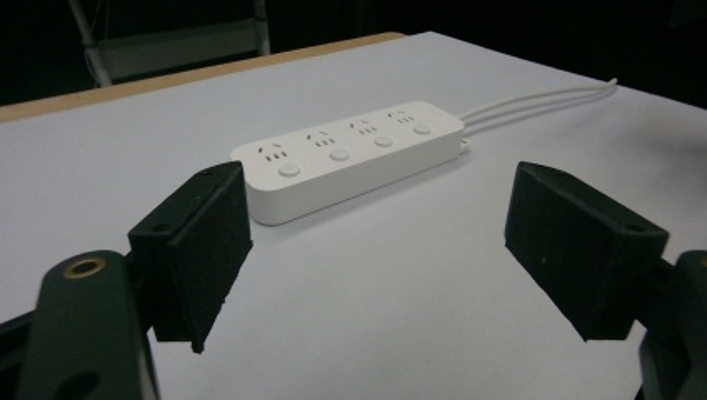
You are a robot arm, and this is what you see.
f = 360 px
**the camera and the spot at (294, 294) less than 10 in apart?
(a) No
(b) Yes**
b

**Check: the spot at (197, 115) nearer than 20 in to camera?
(a) No
(b) Yes**
b

**How far is it from the spot at (294, 294) over to the spot at (489, 199)?
(a) 22.6 in
(b) 12.5 in
(c) 6.9 in**
c

**Nearer to camera: the spot at (489, 199), or the spot at (79, 240)?
(a) the spot at (79, 240)
(b) the spot at (489, 199)**
a

**If I'm looking through this camera, how far away is the spot at (519, 155)?
(a) 29.5 in
(b) 13.6 in**
b

**Checking: how far is the spot at (376, 159) from my camera right now?
(a) 10.9 in
(b) 5.4 in**
a

**Find the distance between the spot at (144, 22) and the camera.
(a) 66.5 in
(b) 32.5 in**
a

